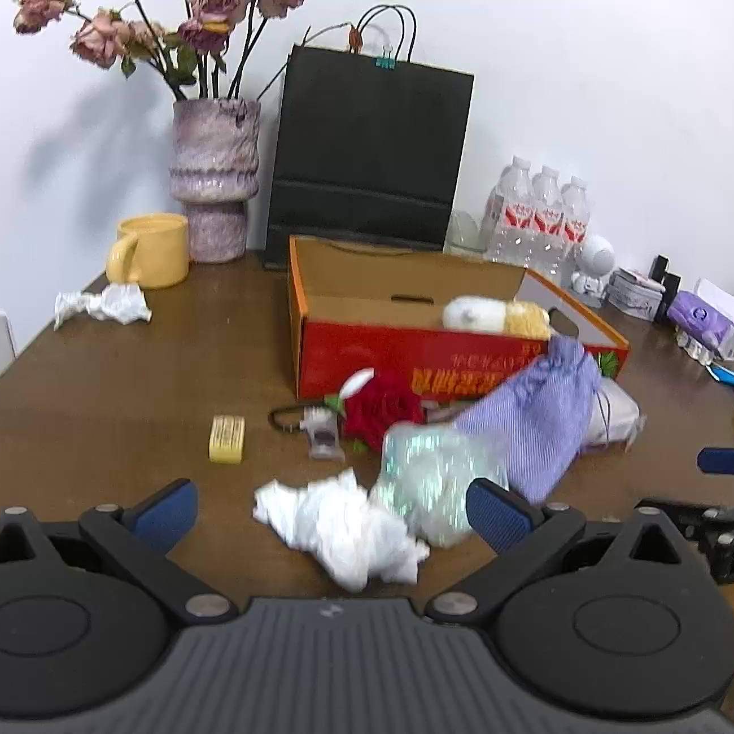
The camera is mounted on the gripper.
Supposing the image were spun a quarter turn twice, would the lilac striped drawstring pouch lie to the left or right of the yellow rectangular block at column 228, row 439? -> left
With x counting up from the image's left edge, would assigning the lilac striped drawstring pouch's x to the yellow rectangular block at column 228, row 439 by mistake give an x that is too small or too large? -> too large
